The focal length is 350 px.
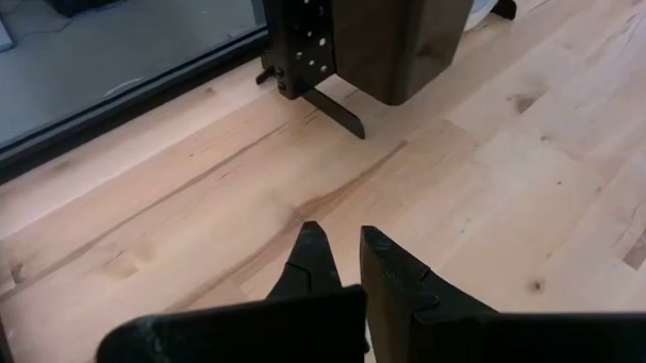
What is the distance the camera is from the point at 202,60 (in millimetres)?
338

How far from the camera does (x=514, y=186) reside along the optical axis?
26.3 cm

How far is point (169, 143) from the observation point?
298 millimetres

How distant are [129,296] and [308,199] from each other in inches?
5.29

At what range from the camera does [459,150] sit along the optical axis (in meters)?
0.284

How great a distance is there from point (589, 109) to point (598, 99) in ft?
0.064

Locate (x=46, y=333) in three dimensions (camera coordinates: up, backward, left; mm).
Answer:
(-93, -212, 168)

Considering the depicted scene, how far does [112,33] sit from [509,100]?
1.859m

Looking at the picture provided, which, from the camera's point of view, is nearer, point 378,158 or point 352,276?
point 352,276

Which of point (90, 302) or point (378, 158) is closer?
point (90, 302)

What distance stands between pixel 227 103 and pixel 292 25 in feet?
0.358

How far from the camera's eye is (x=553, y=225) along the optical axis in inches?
9.57

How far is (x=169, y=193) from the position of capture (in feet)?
0.882

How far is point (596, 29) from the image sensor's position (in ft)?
1.244

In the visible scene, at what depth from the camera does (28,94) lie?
139.8 cm

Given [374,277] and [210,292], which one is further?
[210,292]

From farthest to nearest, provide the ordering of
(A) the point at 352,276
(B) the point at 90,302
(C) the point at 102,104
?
1. (C) the point at 102,104
2. (B) the point at 90,302
3. (A) the point at 352,276

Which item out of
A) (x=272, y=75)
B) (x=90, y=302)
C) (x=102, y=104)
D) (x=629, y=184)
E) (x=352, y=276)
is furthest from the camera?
(x=272, y=75)

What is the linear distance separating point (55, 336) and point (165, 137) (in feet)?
0.534

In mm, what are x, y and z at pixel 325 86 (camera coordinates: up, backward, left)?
(92, -335, -2)

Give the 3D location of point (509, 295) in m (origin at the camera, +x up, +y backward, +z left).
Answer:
(-0.073, -0.216, -0.120)

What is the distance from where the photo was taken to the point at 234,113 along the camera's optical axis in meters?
0.317

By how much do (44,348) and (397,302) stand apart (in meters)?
0.241
